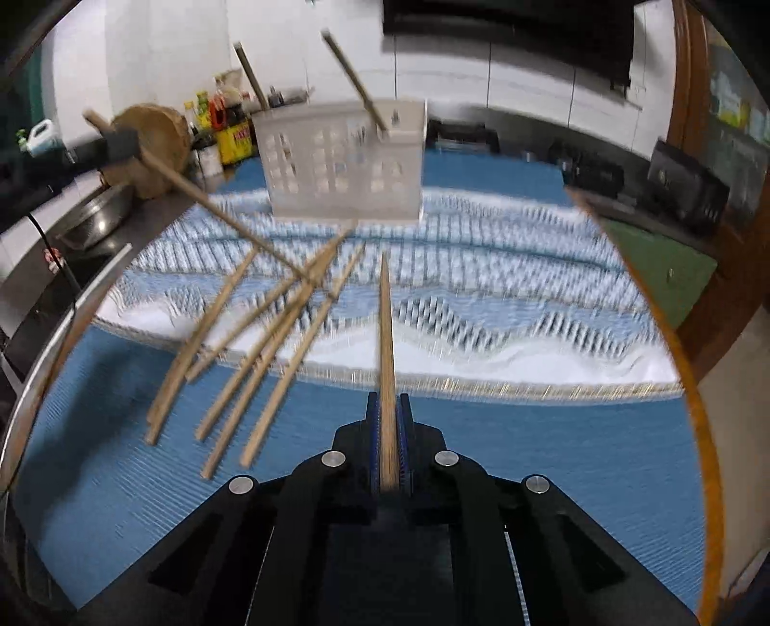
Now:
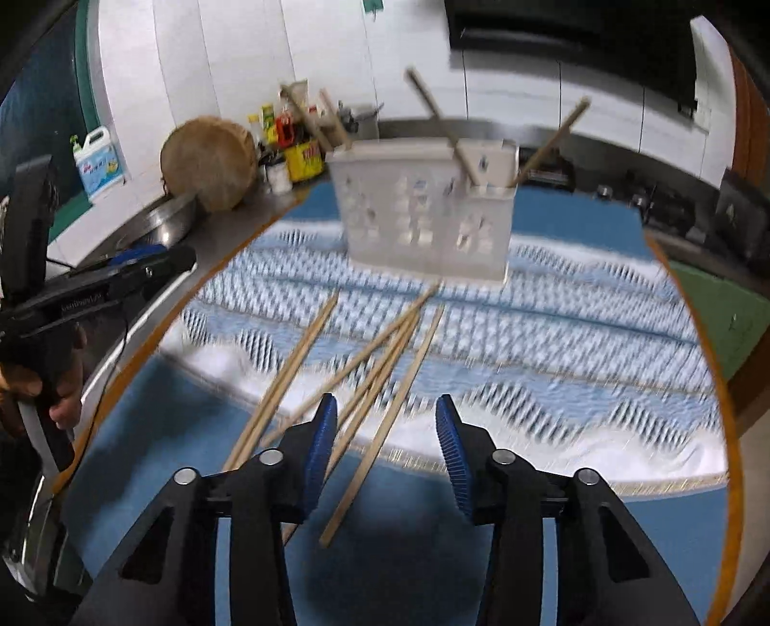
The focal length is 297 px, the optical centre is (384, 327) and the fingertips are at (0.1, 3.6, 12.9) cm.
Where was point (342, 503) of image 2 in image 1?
[262, 421]
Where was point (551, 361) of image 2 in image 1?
[467, 281]
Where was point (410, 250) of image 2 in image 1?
[328, 198]
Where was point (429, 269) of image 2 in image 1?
[345, 215]
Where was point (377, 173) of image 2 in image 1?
[295, 129]
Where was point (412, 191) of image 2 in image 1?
[328, 142]
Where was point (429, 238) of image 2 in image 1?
[344, 185]
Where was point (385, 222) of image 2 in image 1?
[304, 174]
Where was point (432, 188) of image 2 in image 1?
[346, 138]
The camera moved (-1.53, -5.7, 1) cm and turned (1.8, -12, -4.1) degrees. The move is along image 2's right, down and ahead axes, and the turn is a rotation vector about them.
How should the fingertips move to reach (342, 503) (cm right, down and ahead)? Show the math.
Match in image 1: (262, 421)
Lens distortion: too large to triangulate
Depth ~ 17.6 cm
Right of the camera ~ -2.8 cm
Down from the camera ~ 12.0 cm
From the fingertips = (right, down, depth) - fingertips = (-2.8, 12.0, 17.6) - (0.1, 3.6, 12.9) = (-2.9, 8.4, 4.7) cm
Is that point where the fingertips would close? no
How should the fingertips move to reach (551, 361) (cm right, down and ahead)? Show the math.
Match in image 1: (467, 281)
Lens distortion: too large to triangulate
Depth ~ 23.2 cm
Right of the camera ~ 14.8 cm
Down from the camera ~ 3.0 cm
From the fingertips = (right, down, depth) - fingertips = (14.8, 3.0, 23.2) - (0.1, 3.6, 12.9) = (14.7, -0.6, 10.3) cm
Is that point where the fingertips would close? no
